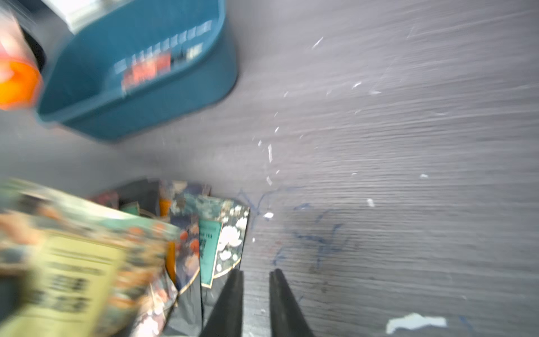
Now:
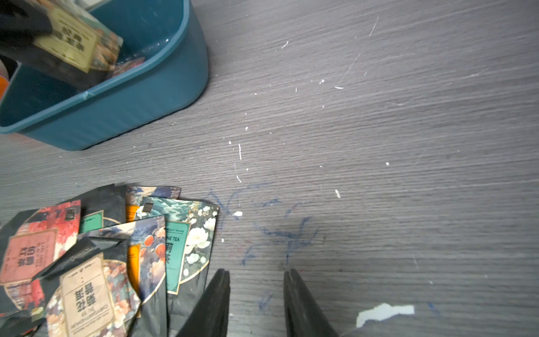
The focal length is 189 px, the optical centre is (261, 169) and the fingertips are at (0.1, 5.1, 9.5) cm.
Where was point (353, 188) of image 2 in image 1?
[387, 198]
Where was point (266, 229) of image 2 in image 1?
[297, 232]
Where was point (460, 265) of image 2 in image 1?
[495, 283]
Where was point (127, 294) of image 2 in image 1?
[165, 285]
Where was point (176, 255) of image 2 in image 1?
[210, 251]
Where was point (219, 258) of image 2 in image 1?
[251, 256]
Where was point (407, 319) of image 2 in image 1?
[438, 331]
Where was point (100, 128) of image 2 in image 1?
[132, 123]
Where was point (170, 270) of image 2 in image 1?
[204, 265]
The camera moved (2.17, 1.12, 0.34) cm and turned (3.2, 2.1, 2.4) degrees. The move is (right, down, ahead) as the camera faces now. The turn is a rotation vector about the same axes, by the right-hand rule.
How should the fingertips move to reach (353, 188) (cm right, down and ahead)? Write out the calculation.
Match in image 1: (387, 198)
Lens distortion: small
Without the rotation = (387, 198) rotated by (-3.2, -2.1, -2.4) degrees = (380, 203)
Disparity in x = 380 - 353 = 27 px
Pixels from centre = 380 - 261 = 119 px
Depth = (focal length * move right - pixels from centre * move ahead) / disparity = (189 * 2.17 - 119 * 0.34) / 27 = (410.13 - 40.46) / 27 = 369.67 / 27 = 13.7 cm
Right of the camera = (x - centre x) * depth / focal length = (353 - 261) * 13.7 / 189 = 6.7 cm
Down from the camera = (y - centre y) * depth / focal length = (188 - 169) * 13.7 / 189 = 1.4 cm
From the fingertips = (right, down, depth) - fingertips = (6.7, 1.4, 13.7) - (0.1, 5.1, 9.5) = (6.6, -3.7, 4.2) cm
Would the fingertips close on that exact spot? no
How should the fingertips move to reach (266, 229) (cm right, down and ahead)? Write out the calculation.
Match in image 1: (297, 232)
Lens distortion: small
Without the rotation = (297, 232) rotated by (-3.2, -2.1, -2.4) degrees = (293, 242)
Disparity in x = 293 - 266 = 27 px
Pixels from centre = 293 - 261 = 32 px
Depth = (focal length * move right - pixels from centre * move ahead) / disparity = (189 * 2.17 - 32 * 0.34) / 27 = (410.13 - 10.88) / 27 = 399.25 / 27 = 14.8 cm
Right of the camera ≈ 0.4 cm
Down from the camera ≈ 4.3 cm
From the fingertips = (right, down, depth) - fingertips = (0.4, 4.3, 14.8) - (0.1, 5.1, 9.5) = (0.3, -0.8, 5.3) cm
Would the fingertips close on that exact spot? no
